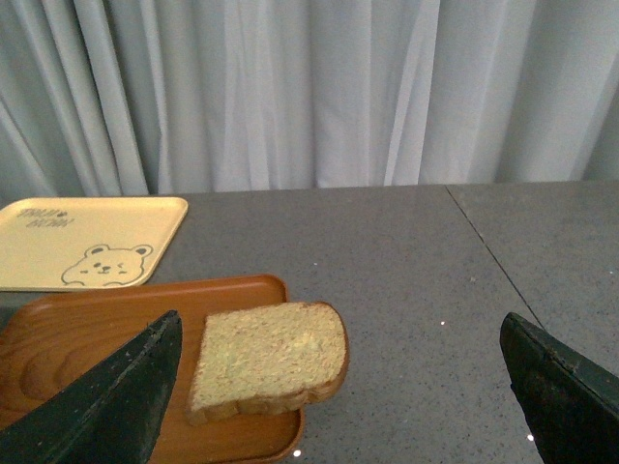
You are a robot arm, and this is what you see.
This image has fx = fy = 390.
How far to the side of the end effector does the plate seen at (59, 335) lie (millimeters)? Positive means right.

-279

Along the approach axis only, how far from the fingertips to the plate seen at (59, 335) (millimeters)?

226

